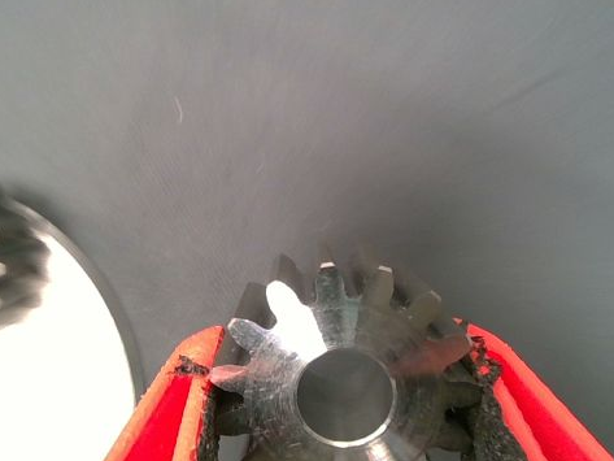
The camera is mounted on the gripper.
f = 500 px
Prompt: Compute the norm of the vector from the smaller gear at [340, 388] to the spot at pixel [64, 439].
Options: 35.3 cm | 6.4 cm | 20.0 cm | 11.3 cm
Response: 11.3 cm

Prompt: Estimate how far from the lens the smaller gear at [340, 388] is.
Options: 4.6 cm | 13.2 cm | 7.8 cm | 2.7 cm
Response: 7.8 cm

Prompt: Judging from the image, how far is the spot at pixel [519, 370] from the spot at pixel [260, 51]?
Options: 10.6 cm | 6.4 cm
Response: 10.6 cm

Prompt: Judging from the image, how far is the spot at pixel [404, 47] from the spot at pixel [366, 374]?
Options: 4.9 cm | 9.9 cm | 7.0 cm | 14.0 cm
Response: 9.9 cm

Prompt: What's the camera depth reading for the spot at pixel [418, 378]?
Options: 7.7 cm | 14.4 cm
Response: 7.7 cm

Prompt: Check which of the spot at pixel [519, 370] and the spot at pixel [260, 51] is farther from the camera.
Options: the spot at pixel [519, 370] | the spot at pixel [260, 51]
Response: the spot at pixel [260, 51]

